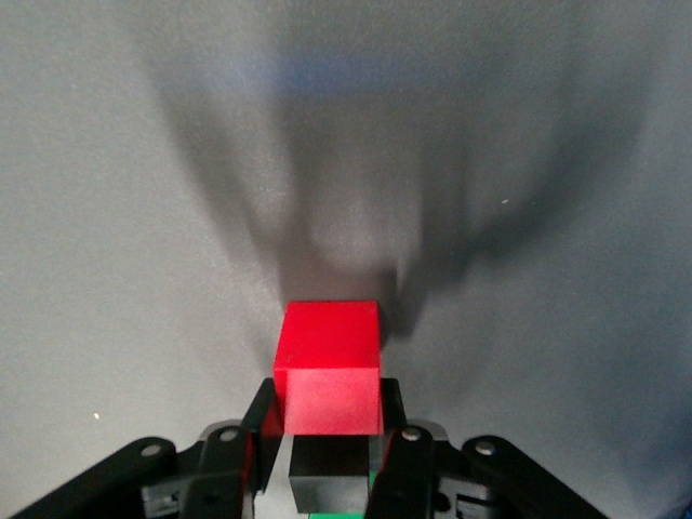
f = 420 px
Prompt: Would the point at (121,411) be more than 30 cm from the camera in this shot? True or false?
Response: false

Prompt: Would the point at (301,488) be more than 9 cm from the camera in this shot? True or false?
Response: true

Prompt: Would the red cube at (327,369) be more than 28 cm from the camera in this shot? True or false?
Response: false

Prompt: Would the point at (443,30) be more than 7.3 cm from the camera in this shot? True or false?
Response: true

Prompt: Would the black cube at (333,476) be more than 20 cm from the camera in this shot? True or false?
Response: false

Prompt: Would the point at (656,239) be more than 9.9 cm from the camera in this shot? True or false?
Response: true

